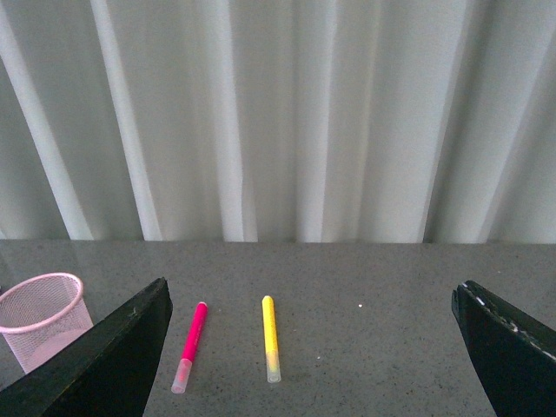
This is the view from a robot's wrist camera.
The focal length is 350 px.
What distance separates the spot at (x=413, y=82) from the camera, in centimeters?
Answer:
52.1
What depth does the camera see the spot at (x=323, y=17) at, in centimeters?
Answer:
47.6
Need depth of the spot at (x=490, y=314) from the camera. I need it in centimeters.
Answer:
8.2
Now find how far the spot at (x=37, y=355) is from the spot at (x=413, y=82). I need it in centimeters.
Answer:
59.2
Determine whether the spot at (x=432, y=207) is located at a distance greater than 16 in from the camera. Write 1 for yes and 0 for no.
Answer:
1
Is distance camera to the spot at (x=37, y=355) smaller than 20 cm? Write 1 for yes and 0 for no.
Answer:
0
